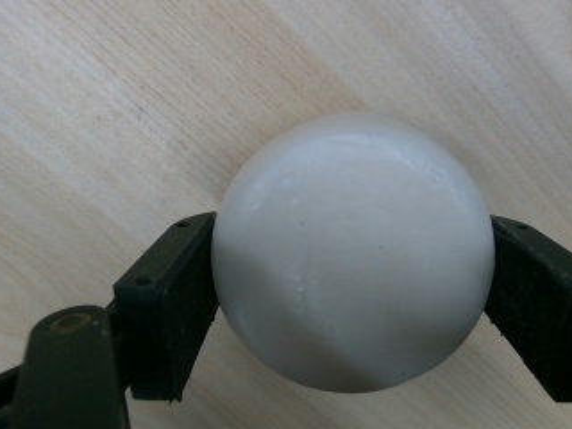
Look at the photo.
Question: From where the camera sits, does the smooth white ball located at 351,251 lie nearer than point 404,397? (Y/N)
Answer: Y.

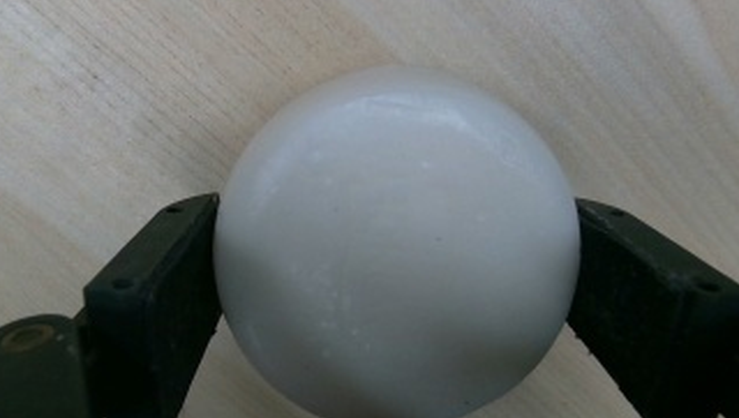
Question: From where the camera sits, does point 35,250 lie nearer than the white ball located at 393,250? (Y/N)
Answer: N.

